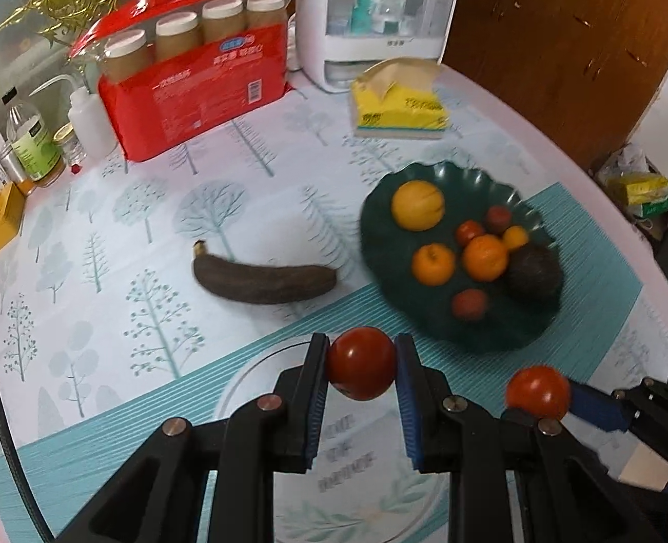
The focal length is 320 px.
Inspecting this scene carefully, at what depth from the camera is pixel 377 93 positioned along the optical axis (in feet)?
1.216

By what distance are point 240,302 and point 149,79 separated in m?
0.292

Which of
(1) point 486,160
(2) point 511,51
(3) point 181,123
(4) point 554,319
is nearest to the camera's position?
(4) point 554,319

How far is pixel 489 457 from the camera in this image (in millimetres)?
55

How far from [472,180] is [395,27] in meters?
0.290

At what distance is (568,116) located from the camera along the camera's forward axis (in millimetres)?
1222

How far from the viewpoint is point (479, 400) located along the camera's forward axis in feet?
0.797

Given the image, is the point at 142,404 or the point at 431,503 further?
the point at 142,404

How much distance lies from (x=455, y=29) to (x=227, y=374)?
229.5 cm

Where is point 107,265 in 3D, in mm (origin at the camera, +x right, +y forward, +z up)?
(-260, 294, 5)

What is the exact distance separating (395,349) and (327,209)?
0.252 meters

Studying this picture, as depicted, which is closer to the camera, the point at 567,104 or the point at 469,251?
the point at 469,251

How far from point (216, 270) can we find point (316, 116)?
0.967ft

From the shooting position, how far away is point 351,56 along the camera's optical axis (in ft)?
1.310

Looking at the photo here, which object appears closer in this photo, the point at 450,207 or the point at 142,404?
the point at 142,404

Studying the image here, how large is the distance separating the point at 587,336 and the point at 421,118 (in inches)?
13.99

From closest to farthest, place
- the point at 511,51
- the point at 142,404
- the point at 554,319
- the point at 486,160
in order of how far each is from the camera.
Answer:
the point at 142,404, the point at 554,319, the point at 486,160, the point at 511,51

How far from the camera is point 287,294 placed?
0.267m

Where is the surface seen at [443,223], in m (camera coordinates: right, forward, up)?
(0.121, 0.331, 0.053)

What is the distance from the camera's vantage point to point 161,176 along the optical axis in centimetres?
36.5

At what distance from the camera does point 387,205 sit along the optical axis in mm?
325

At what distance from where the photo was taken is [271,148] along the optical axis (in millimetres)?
393

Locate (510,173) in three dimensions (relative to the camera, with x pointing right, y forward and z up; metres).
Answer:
(0.258, 0.398, 0.144)
